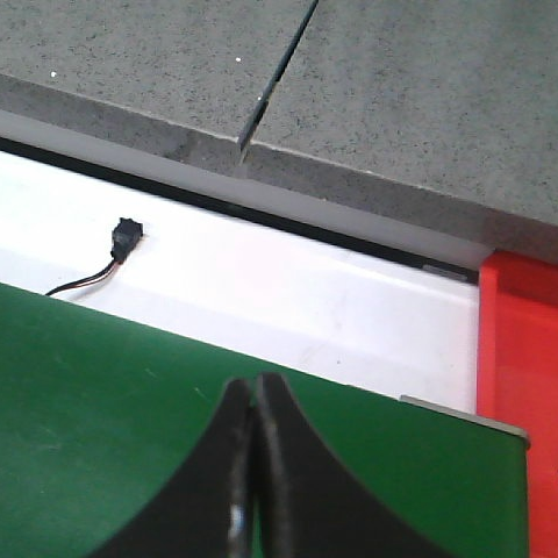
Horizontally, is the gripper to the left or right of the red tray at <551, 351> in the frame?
left
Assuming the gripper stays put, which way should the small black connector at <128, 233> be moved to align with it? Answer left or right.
right
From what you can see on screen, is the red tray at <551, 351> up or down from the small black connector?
down
